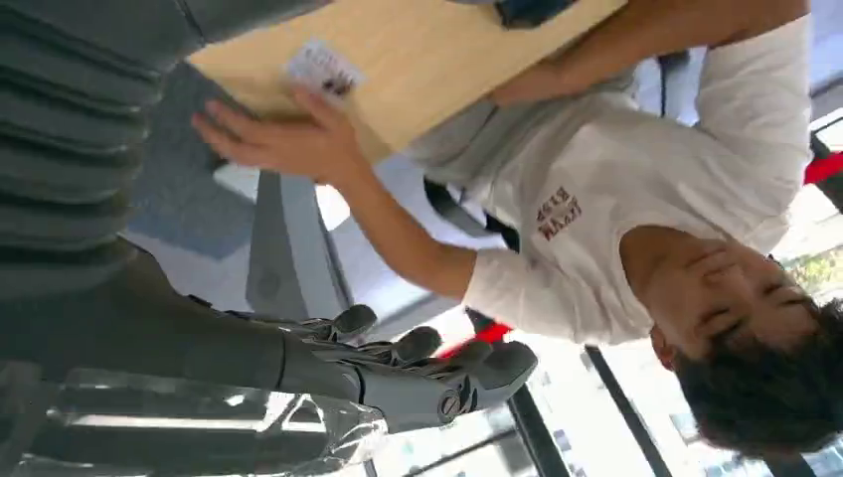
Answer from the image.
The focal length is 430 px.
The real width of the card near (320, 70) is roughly 5.0 cm.
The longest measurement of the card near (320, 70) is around 7.6 cm.
